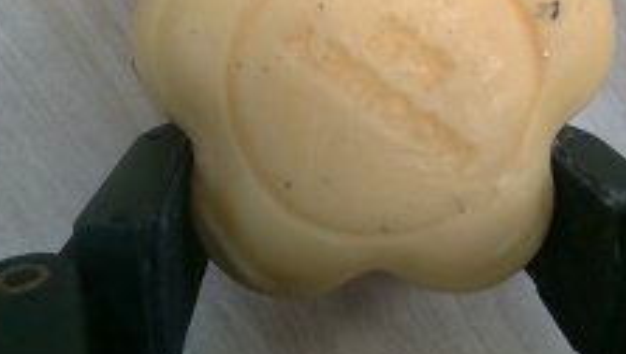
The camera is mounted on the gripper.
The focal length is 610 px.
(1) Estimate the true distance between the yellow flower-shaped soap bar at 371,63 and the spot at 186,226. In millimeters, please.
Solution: About 34 millimeters.
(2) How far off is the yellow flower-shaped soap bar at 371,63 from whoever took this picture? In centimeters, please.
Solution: About 6.7 centimeters.
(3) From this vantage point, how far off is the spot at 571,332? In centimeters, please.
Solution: About 8.3 centimeters.
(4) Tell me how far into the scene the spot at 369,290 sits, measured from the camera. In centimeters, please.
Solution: About 11.7 centimeters.
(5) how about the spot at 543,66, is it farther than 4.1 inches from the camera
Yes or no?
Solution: No.
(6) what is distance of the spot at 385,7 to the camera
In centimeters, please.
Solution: About 6.6 centimeters.
